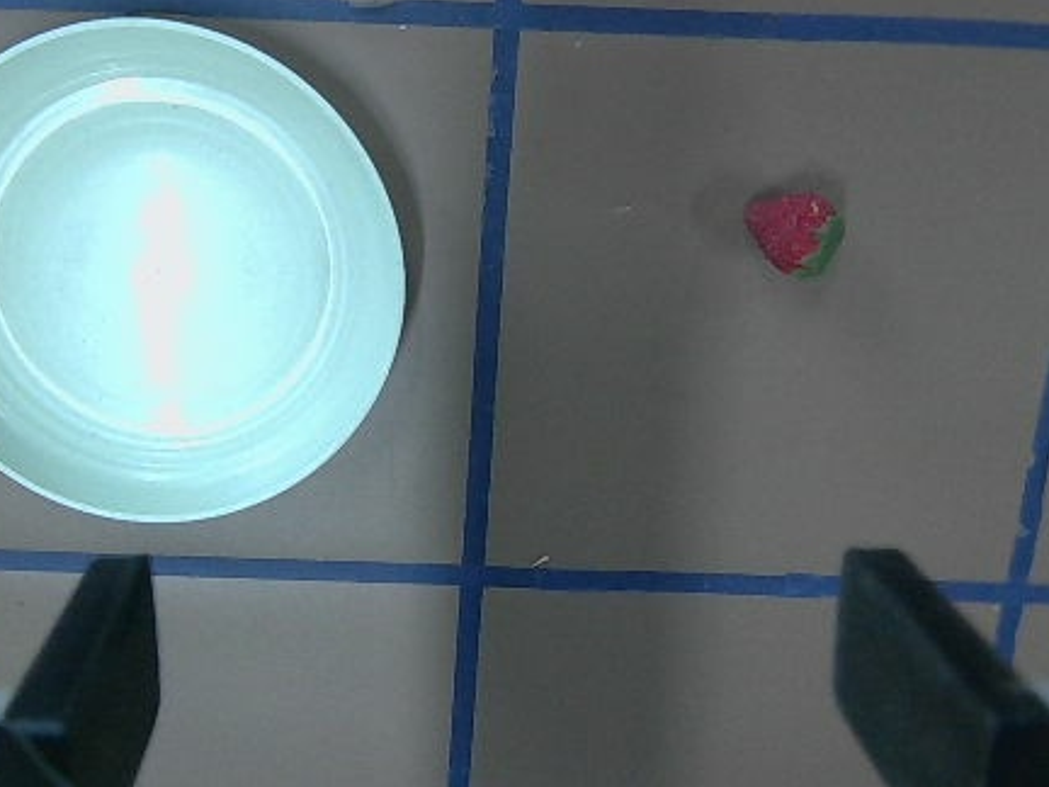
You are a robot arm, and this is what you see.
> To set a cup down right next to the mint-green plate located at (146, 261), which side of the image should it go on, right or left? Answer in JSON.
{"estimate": "left"}
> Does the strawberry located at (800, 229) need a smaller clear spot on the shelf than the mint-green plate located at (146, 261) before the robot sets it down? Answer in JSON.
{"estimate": "yes"}
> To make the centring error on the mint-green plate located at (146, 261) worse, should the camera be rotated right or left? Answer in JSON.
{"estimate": "right"}
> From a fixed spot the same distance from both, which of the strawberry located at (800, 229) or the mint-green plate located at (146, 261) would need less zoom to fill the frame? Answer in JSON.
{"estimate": "the mint-green plate"}
